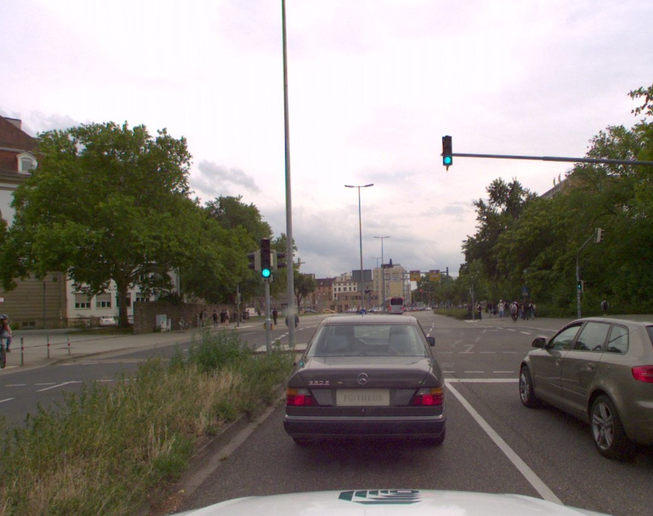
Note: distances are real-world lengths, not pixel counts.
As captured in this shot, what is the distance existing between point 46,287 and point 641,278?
52.7m

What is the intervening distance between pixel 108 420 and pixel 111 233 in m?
32.7

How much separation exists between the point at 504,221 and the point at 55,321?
54.5 m

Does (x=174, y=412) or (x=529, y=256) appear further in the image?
(x=529, y=256)

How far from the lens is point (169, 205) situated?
44.1 m

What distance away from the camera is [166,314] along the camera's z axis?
41116 millimetres

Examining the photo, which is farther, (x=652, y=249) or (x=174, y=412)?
(x=652, y=249)

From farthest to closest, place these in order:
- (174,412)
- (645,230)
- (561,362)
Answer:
(645,230) → (561,362) → (174,412)

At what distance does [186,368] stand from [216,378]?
0.75 m

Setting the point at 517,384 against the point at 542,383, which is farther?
the point at 517,384

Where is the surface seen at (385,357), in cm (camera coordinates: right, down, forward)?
(57, 94, 455)

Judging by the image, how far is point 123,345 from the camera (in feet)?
86.6

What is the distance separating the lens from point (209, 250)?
122ft

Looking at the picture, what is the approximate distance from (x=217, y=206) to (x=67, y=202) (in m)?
33.6

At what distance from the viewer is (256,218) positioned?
73.7m

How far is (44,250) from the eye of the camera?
32611 mm

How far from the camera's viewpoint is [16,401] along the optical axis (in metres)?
9.55

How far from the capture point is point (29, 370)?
16.5 meters

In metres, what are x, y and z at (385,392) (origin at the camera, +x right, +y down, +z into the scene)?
(0.57, 1.25, 4.46)

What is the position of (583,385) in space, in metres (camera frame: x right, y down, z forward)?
(2.89, 1.40, 5.14)

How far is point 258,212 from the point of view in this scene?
7492cm

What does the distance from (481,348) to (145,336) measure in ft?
80.1

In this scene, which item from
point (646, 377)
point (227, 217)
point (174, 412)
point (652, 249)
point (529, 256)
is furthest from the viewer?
point (227, 217)
